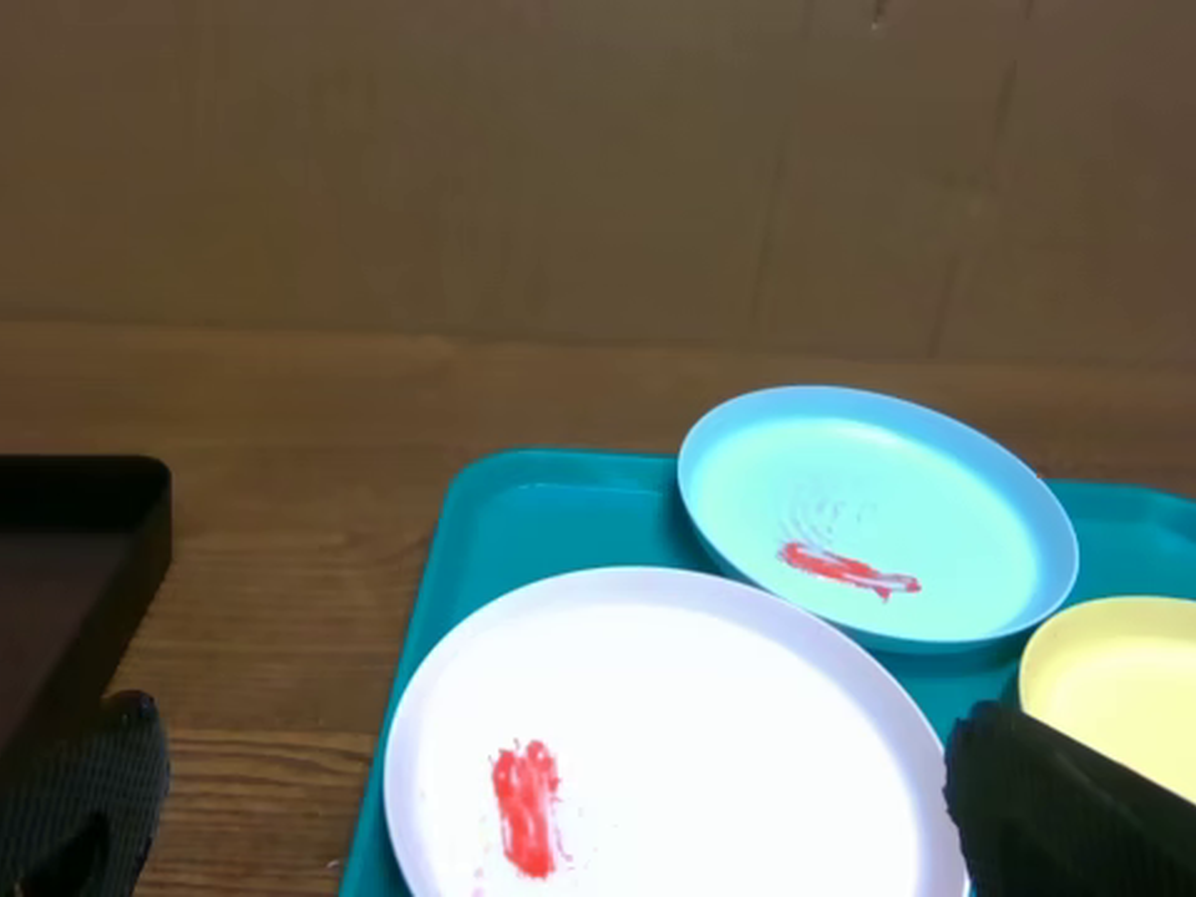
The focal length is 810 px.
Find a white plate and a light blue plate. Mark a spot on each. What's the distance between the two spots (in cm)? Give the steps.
White plate: pixel (743, 746), depth: about 29.1 cm
Light blue plate: pixel (865, 507), depth: about 41.8 cm
Gap in the image plane: about 12.0 cm
Depth gap = 41.8 - 29.1 = 12.7 cm
Distance = sqrt(gap in the image plane^2 + depth gap^2) = sqrt(12.0^2 + 12.7^2) = 17.5 cm
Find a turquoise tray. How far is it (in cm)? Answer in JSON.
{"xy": [554, 512], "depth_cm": 41.8}
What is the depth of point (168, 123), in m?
0.551
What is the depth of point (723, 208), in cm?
58.0
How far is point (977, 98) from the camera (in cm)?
54.5
